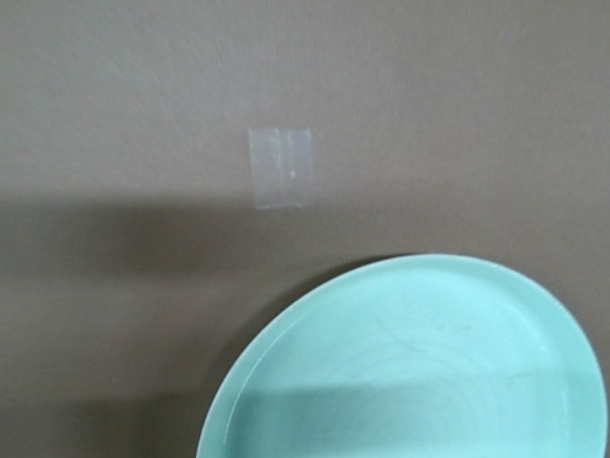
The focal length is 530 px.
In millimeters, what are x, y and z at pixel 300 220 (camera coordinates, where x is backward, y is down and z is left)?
(-209, -3, 2)

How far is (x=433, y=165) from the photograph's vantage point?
219mm

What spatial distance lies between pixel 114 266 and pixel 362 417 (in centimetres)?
12.0

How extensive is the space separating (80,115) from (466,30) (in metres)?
0.149

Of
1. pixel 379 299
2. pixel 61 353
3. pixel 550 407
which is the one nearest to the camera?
pixel 61 353

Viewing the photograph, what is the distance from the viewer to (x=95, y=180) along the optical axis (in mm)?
191

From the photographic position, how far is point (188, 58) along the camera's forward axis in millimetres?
194

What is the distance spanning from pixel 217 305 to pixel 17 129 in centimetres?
9.3

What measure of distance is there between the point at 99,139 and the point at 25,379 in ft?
0.304

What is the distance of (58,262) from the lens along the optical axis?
7.52 inches

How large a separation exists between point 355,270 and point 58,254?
0.361 ft

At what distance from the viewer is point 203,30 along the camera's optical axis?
194 mm

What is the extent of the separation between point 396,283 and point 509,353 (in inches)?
2.55

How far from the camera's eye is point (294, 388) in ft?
0.701

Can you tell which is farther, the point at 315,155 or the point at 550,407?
the point at 550,407

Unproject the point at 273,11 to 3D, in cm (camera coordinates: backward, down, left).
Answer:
(-19.8, -7.8, 1.1)

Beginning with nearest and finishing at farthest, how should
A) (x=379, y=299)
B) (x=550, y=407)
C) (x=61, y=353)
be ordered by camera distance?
1. (x=61, y=353)
2. (x=379, y=299)
3. (x=550, y=407)

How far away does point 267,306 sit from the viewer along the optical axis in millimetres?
210

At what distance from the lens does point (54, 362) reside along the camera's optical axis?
194mm

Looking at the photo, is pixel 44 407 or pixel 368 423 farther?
pixel 368 423

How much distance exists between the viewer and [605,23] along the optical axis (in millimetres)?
227

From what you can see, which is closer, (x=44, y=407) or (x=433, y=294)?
(x=44, y=407)

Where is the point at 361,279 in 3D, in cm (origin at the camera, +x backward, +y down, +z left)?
(-21.2, 2.0, -2.2)
